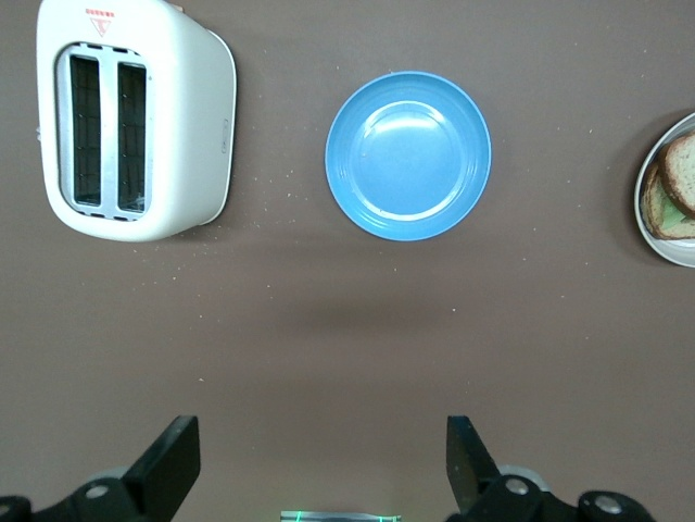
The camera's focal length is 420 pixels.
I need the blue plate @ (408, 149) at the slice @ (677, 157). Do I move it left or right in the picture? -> right
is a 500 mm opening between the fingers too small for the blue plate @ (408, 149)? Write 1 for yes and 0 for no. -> 0
